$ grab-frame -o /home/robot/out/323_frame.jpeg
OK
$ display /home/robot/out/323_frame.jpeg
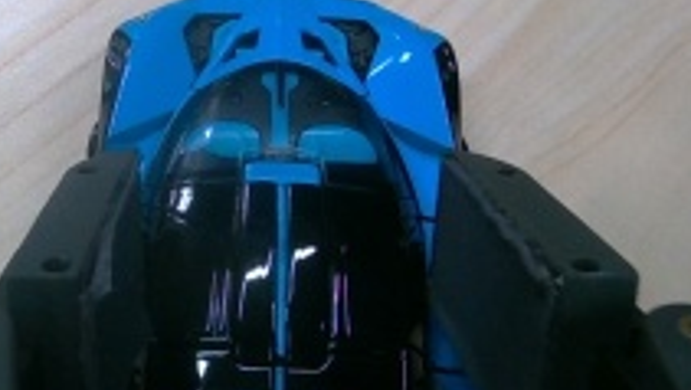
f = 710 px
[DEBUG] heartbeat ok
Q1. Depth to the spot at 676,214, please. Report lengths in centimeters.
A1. I'd estimate 16.1 cm.

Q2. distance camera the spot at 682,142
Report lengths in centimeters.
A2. 17.1 cm.

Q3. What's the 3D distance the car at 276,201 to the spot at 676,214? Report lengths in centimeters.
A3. About 10.3 cm apart.

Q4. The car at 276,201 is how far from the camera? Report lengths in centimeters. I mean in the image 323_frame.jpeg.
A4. The car at 276,201 sits about 9.2 cm away.

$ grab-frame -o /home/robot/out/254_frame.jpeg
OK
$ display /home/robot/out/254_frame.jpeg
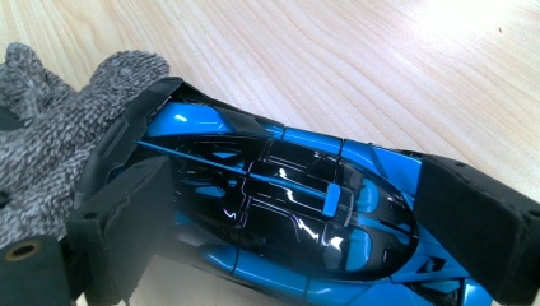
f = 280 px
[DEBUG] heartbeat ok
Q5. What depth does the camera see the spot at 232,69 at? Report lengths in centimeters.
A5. I'd say 16.8 cm.

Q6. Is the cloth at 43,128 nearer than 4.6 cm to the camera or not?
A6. No

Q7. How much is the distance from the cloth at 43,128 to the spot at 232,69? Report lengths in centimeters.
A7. Approximately 9.9 cm.

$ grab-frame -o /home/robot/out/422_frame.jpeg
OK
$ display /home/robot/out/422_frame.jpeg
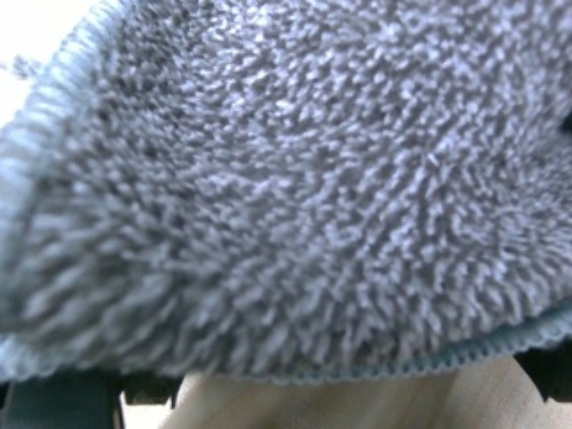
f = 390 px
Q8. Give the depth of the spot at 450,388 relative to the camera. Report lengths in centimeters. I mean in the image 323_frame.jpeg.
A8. Maybe 9.2 cm.

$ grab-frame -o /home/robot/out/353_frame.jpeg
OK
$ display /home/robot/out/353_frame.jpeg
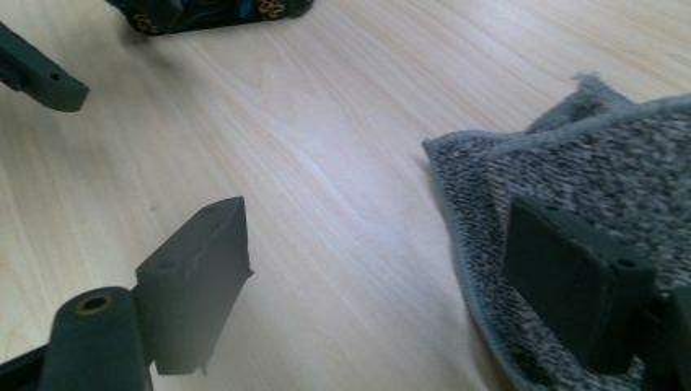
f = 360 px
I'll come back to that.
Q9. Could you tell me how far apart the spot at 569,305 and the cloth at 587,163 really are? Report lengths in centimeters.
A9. Close to 6.4 cm.

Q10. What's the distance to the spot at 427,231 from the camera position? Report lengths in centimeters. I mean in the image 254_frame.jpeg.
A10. I'd say 8.3 cm.

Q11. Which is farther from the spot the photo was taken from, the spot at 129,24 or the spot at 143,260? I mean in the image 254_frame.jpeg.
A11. The spot at 129,24 is the farther one.

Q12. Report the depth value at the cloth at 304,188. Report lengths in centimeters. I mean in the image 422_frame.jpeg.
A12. The camera is 6.6 cm from the cloth at 304,188.

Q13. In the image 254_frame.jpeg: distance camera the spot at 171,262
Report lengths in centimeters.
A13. Its depth is about 11.5 cm.

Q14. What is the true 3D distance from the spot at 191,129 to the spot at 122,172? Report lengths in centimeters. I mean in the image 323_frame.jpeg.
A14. They're about 1.8 cm apart.

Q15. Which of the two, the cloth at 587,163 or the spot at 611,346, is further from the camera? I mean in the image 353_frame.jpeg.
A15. The more distant is the cloth at 587,163.

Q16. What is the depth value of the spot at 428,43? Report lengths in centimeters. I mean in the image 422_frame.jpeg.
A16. Close to 7.1 cm.

